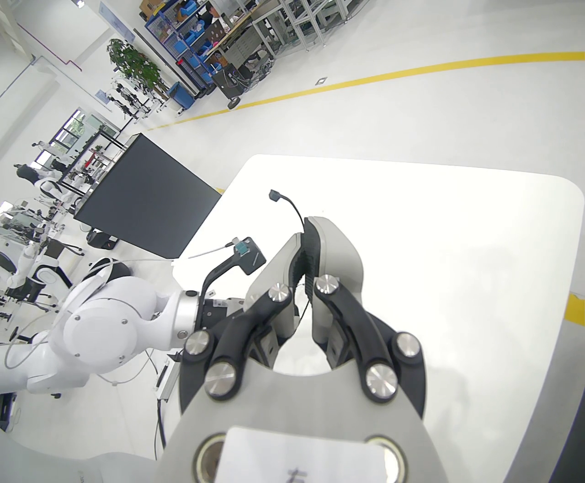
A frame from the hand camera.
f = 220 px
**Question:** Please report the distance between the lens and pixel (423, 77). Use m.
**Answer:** 1.75

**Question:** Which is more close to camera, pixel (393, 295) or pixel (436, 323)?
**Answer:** pixel (436, 323)

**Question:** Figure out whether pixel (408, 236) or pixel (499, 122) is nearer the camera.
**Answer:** pixel (408, 236)

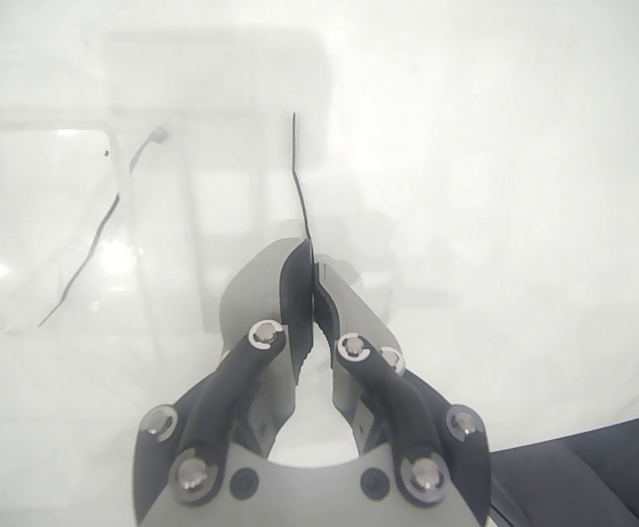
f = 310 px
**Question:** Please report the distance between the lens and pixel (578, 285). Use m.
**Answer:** 0.16

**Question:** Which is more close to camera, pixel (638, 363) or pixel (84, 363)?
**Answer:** pixel (84, 363)

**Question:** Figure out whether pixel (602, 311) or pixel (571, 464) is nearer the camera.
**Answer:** pixel (602, 311)

